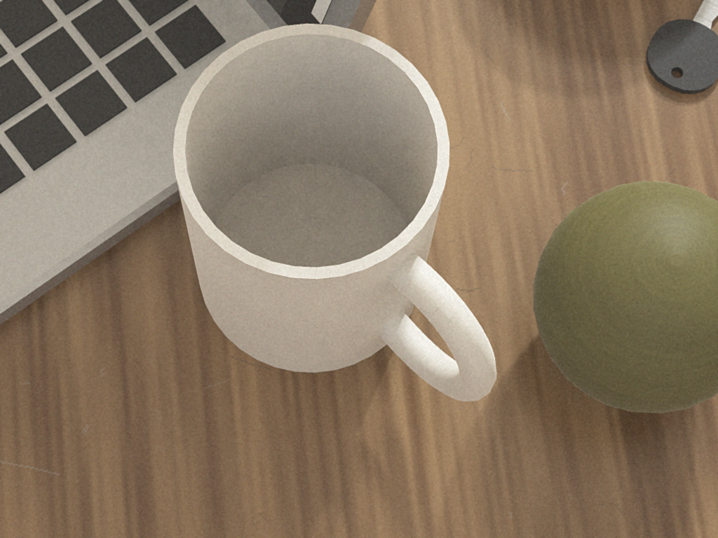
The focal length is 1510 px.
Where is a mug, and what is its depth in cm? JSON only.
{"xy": [322, 193], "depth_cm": 47.1}
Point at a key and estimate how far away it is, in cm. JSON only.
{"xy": [686, 52], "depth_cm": 49.2}
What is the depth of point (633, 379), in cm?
41.0
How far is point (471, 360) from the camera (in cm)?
38.7
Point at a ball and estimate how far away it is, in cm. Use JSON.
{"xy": [634, 297], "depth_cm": 40.1}
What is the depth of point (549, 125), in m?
0.49
